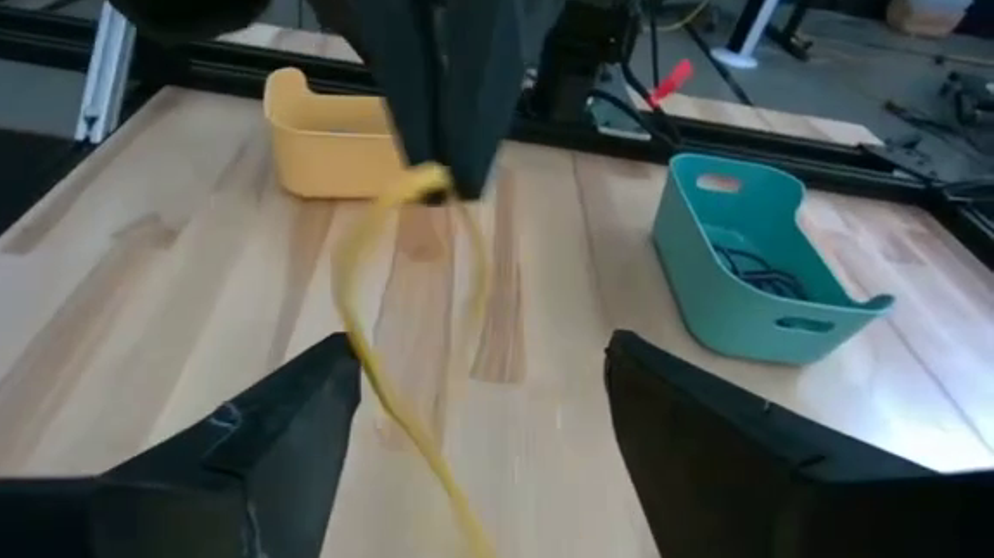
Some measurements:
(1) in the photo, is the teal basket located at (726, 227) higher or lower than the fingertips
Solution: Higher.
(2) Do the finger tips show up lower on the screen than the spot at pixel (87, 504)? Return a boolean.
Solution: False.
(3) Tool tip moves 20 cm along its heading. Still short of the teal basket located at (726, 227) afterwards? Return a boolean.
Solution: True
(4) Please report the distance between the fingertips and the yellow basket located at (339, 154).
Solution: Roughly 30 cm.
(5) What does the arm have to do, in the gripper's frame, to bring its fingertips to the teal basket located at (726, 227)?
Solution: Right by 22 cm, down by 7 cm, forward by 32 cm.
